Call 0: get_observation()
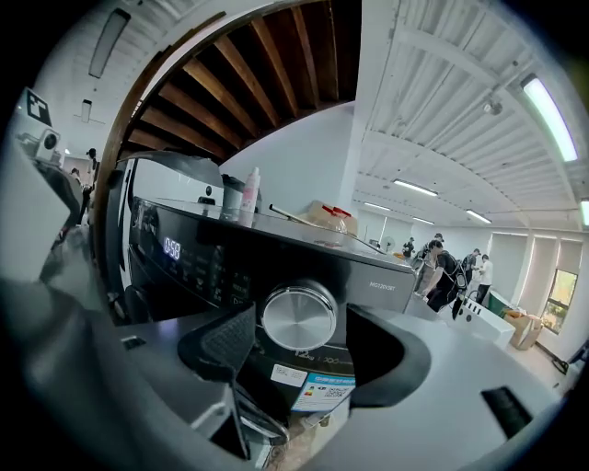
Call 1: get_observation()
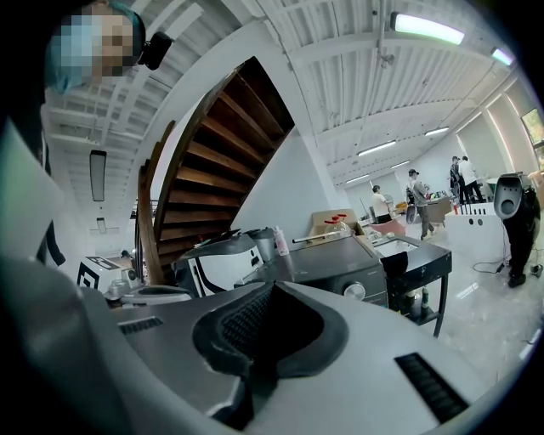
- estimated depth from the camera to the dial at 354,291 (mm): 308
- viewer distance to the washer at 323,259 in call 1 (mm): 548
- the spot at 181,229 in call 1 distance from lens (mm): 1557
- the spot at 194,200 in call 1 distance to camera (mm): 1420
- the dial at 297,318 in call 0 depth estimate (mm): 105
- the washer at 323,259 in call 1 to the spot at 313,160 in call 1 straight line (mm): 1666
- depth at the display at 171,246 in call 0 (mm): 148
